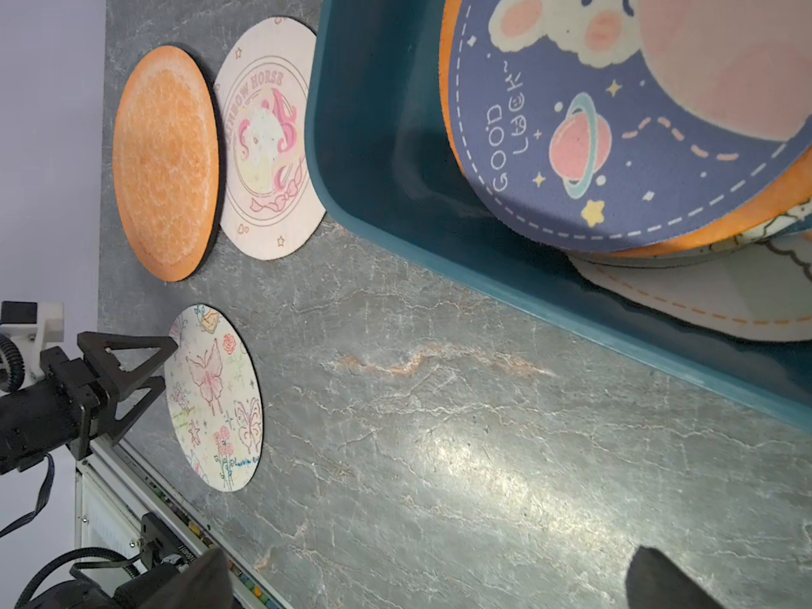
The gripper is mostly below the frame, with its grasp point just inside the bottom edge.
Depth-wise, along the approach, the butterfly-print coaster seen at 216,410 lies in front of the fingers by 0.296 m.
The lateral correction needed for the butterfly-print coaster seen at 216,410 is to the left.
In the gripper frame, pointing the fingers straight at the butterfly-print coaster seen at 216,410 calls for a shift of 0.217 m to the left and 0.169 m down.
